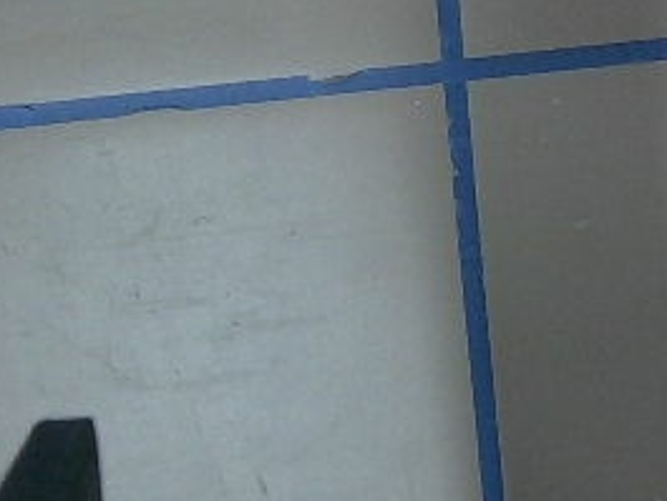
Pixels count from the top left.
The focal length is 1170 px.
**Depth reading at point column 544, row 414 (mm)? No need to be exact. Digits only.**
532

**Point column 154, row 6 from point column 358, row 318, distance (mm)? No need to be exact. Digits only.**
166

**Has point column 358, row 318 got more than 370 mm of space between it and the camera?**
yes

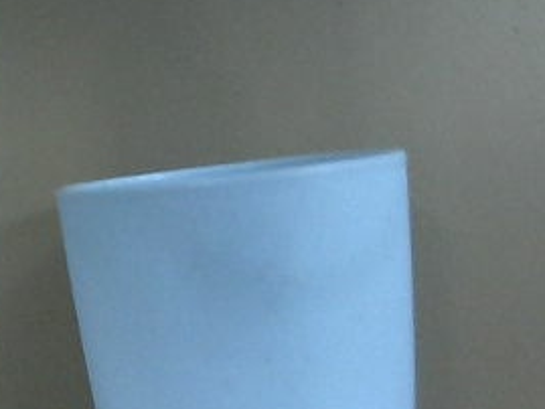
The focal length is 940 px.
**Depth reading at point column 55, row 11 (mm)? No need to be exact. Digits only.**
241

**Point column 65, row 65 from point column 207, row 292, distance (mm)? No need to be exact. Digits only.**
87

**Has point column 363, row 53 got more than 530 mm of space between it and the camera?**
no

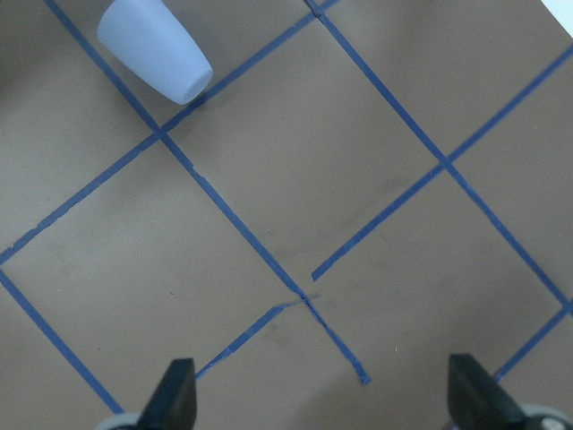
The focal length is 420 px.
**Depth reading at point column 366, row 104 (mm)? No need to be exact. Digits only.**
504

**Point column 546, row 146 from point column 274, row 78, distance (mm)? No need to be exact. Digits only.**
347

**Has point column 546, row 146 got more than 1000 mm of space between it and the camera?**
no

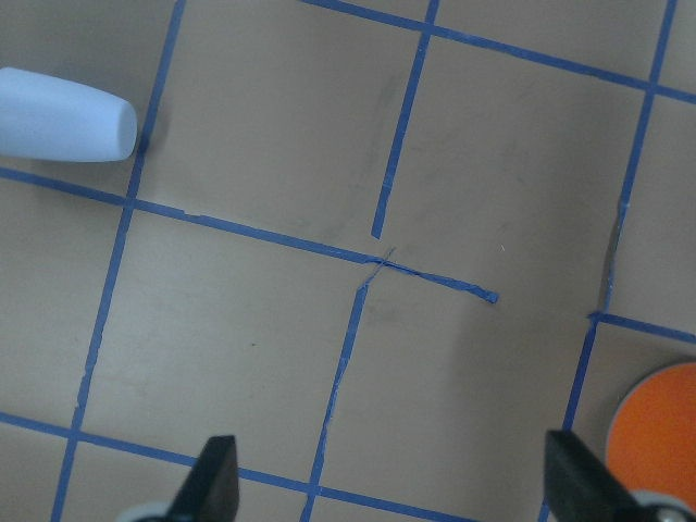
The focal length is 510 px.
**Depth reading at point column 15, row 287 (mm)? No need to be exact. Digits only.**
502

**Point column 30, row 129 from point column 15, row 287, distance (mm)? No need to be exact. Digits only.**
168

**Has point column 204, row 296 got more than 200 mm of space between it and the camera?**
yes

